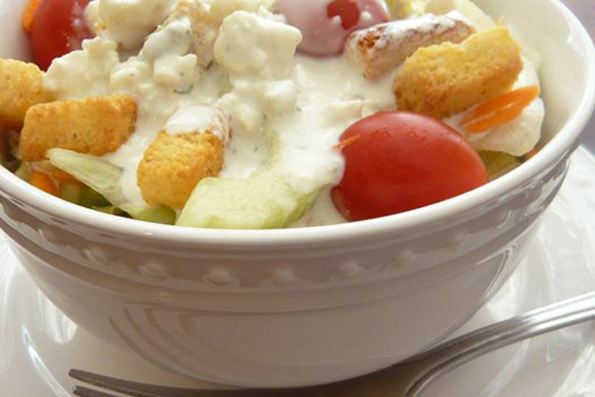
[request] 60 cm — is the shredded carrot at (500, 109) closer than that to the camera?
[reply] yes
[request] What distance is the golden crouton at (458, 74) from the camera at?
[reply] The golden crouton at (458, 74) sits about 26.0 cm away.
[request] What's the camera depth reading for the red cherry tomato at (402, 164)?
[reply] I'd estimate 24.6 cm.
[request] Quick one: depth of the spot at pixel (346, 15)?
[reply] 27.6 cm from the camera.
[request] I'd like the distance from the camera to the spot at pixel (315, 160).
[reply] 25.0 cm, roughly.
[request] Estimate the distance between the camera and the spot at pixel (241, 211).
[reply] The camera is 23.6 cm from the spot at pixel (241, 211).
